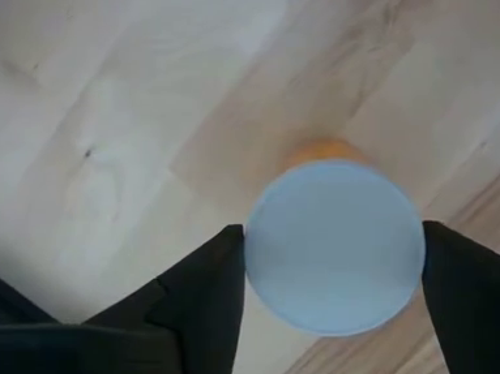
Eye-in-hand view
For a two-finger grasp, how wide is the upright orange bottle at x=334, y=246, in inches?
1.8 in.
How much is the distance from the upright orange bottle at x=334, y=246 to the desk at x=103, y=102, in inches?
4.5 in.
